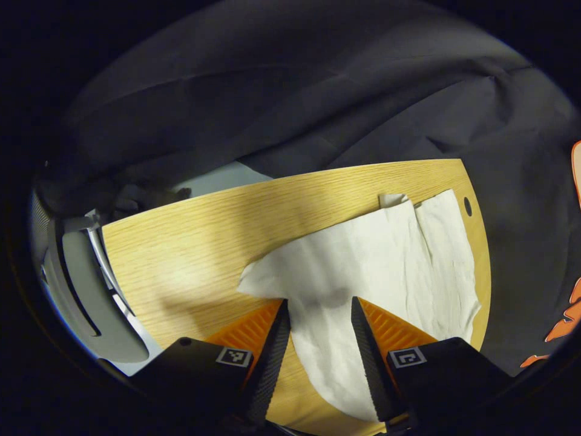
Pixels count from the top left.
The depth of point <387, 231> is 19.9 cm.
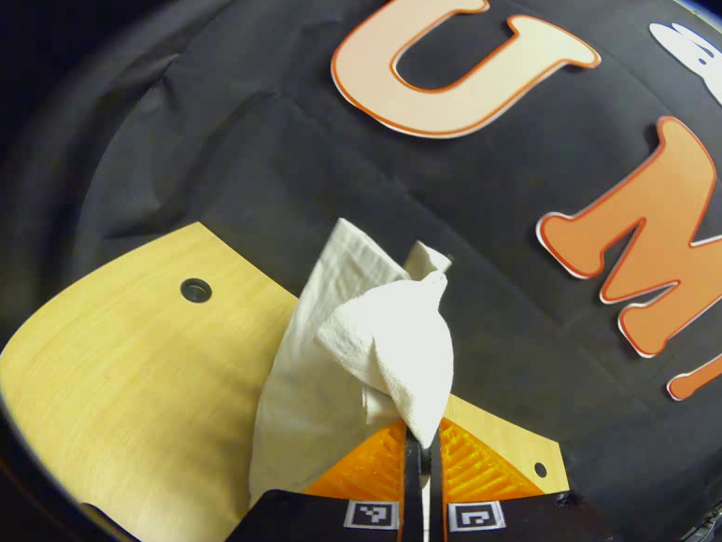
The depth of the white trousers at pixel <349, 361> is 12.8 cm.
